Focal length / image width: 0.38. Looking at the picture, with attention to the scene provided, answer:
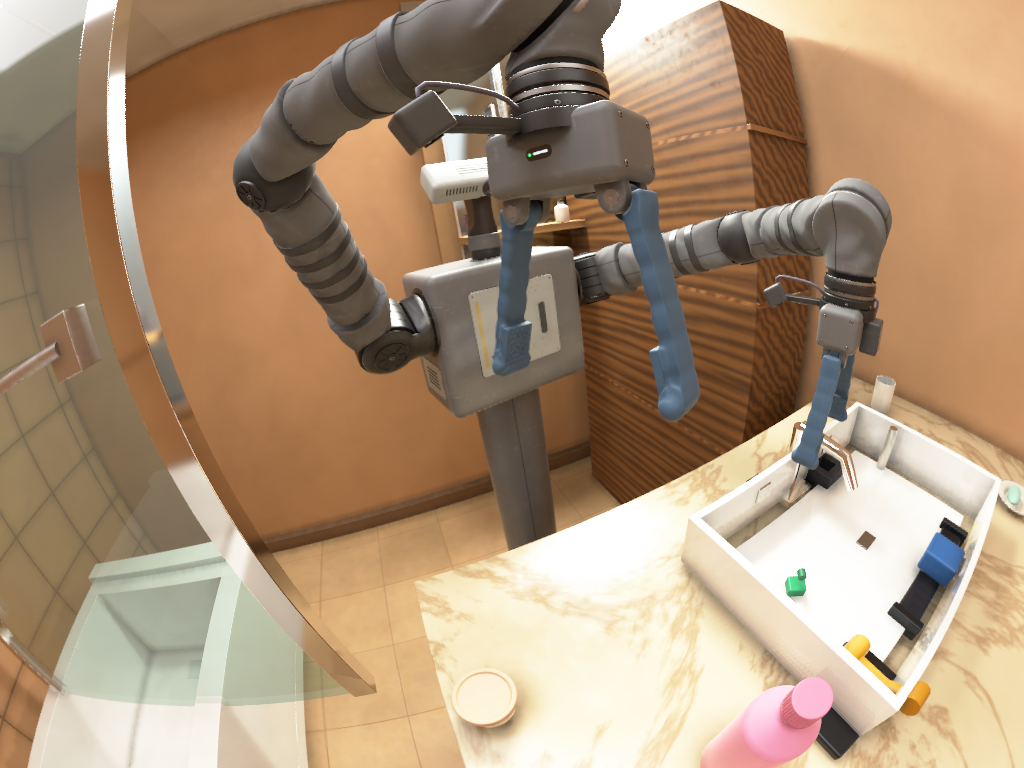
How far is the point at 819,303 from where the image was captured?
335 mm

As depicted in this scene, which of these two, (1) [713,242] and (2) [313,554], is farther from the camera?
(2) [313,554]

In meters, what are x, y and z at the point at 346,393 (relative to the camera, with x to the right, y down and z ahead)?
(-0.760, 0.044, 1.697)

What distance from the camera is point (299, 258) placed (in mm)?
417

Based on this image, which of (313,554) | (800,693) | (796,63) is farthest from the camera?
(313,554)

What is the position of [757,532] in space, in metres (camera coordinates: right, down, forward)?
(0.373, 0.226, 0.488)

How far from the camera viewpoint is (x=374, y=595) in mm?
1512

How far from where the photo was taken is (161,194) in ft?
3.517

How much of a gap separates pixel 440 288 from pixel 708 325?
76.1cm

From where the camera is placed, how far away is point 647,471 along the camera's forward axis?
5.010ft

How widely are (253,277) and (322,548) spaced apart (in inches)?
55.14

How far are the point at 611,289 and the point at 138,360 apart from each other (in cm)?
83.9

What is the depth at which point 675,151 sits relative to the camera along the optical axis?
0.879 meters

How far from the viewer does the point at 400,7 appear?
1.019 metres

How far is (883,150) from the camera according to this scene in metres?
0.513

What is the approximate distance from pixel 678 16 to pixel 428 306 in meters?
1.384

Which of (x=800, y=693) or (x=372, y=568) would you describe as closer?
(x=800, y=693)

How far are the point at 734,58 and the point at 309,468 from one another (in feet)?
7.342

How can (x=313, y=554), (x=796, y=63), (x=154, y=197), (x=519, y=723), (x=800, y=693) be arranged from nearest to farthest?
(x=800, y=693) → (x=519, y=723) → (x=796, y=63) → (x=154, y=197) → (x=313, y=554)

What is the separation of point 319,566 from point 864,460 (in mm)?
2163

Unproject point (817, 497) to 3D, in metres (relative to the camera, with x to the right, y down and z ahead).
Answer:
(0.505, 0.188, 0.494)

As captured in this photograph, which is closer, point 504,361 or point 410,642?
point 504,361

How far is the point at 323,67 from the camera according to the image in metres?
0.208
